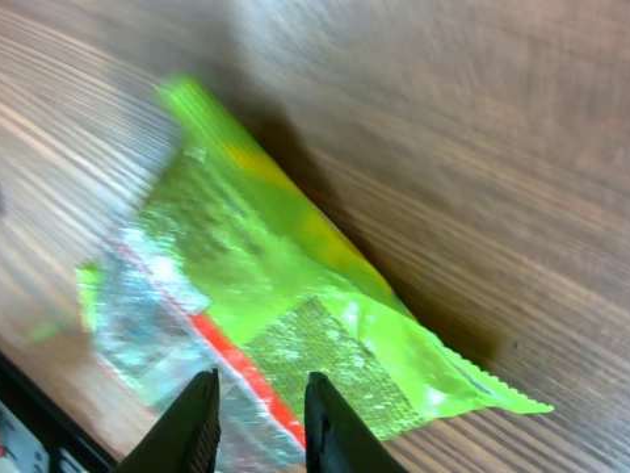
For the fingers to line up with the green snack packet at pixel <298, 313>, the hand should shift 1.2 cm right.
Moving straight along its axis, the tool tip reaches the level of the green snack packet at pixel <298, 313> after 4.5 cm.
